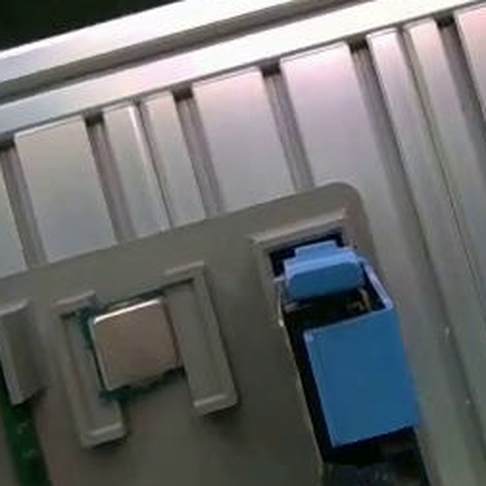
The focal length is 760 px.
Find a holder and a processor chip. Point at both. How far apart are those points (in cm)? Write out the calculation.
Holder: at (216, 465), depth ~ 31.1 cm
Processor chip: at (127, 342), depth ~ 30.4 cm
Difference across the image ~ 6.3 cm
Depth difference = 31.1 - 30.4 = 0.7 cm
Straight-line distance = sqrt(difference across the image**2 + depth difference**2) = sqrt(6.3**2 + 0.7**2) = 6.3 cm
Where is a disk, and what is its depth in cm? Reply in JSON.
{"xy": [346, 365], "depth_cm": 16.6}
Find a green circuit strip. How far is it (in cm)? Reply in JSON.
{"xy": [24, 465], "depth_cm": 29.1}
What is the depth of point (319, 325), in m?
0.168
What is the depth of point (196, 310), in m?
0.308
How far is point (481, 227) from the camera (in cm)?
32.7
